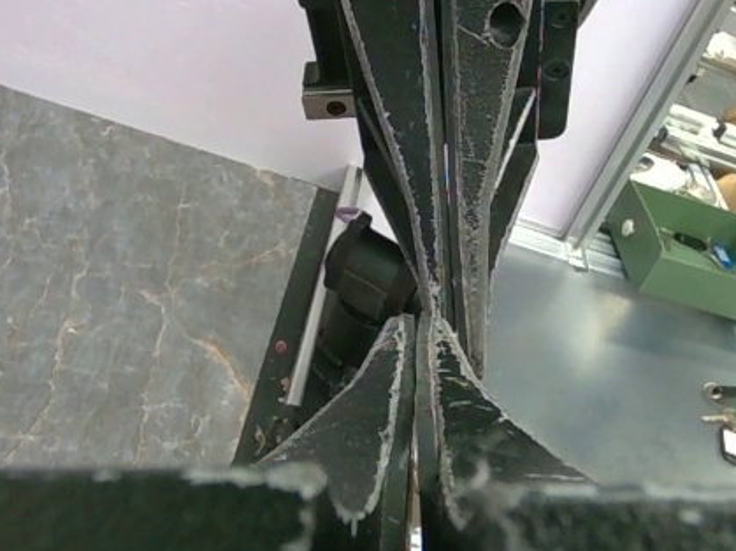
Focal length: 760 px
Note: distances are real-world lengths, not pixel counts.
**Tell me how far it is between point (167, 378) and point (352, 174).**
0.382 meters

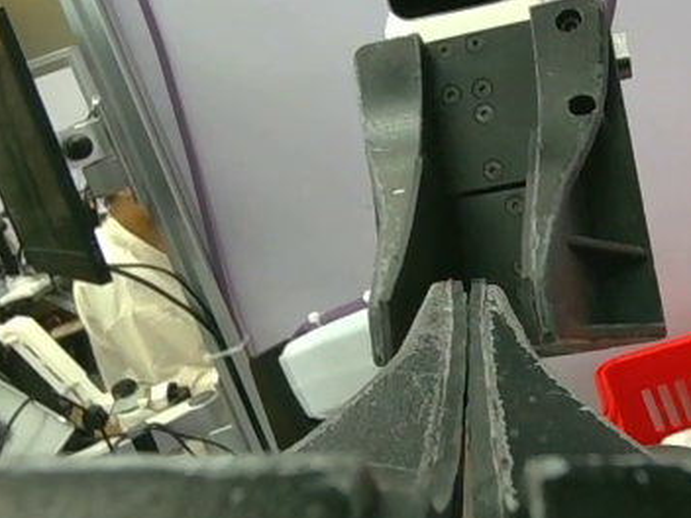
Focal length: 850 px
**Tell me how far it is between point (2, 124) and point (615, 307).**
0.649 meters

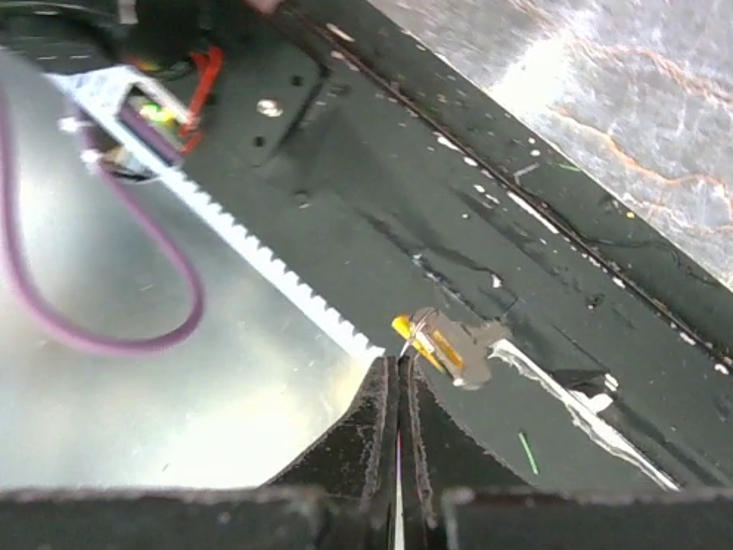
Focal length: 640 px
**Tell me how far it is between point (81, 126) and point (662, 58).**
0.346 meters

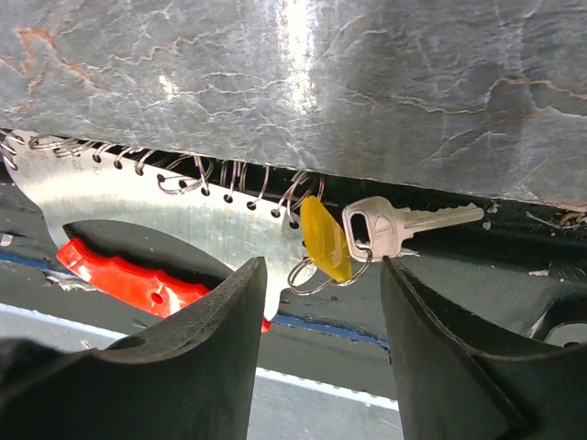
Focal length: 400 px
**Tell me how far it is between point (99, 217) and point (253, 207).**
0.082 meters

